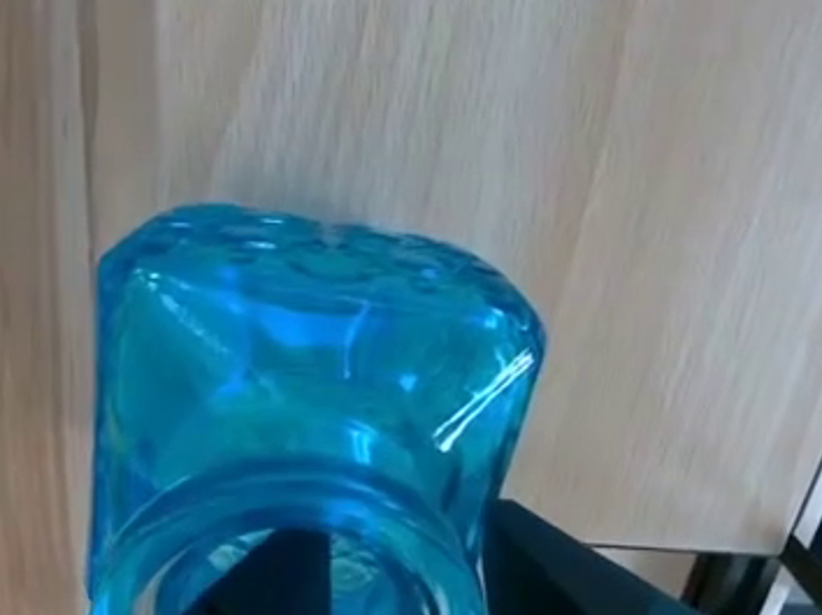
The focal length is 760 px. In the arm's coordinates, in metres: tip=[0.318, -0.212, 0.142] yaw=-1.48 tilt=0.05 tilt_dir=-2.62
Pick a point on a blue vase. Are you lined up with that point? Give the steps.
Blue vase: pixel (326, 349)
Where the gripper would land: (411, 535)
Gap right in the image ≈ -0.012 m
Gap up in the image ≈ 0.021 m
Image right, in the arm's axes = (cos(yaw), sin(yaw)) = (cos(-1.48), sin(-1.48)) = (0.091, -0.996)
Image up, in the arm's axes = (-sin(yaw), cos(yaw)) = (0.996, 0.091)
Move = gap right × image right + gap up × image up = -0.012 × (0.091, -0.996) + 0.021 × (0.996, 0.091) = (0.020, 0.014) m
Goal = tip + move = (0.318, -0.212) + (0.020, 0.014) = (0.338, -0.198) m
Length of the move = √(0.020² + 0.014²) = 0.024 m
Lined up (within 0.02 m)? 0.024 ≥ 0.02, so no
